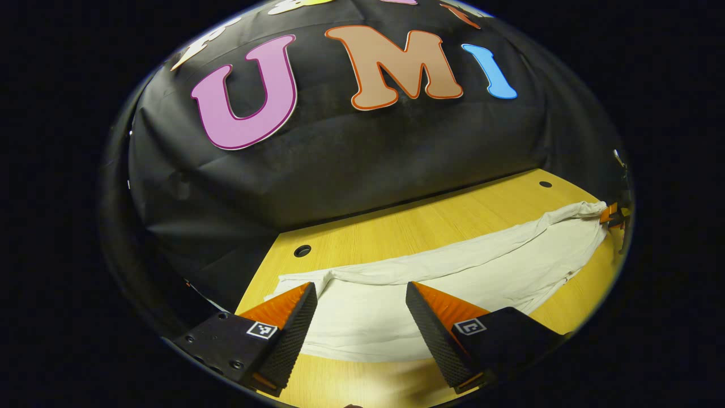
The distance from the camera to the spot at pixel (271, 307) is 90 mm.
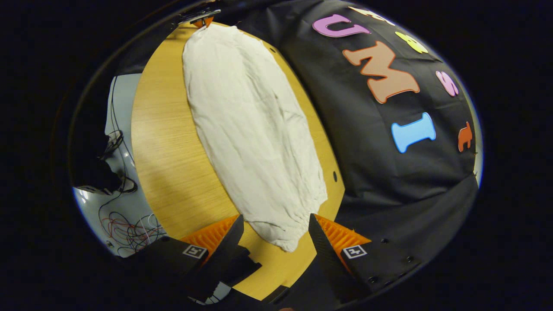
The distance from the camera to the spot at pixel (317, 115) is 696 mm.
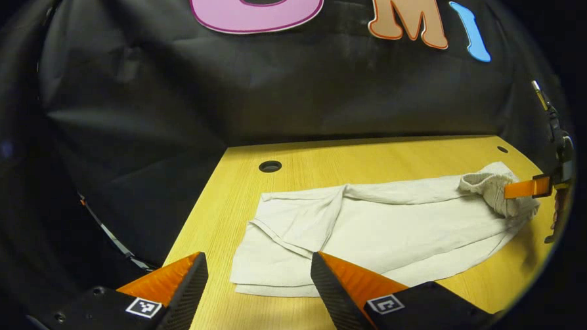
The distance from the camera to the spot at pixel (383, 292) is 82 mm.
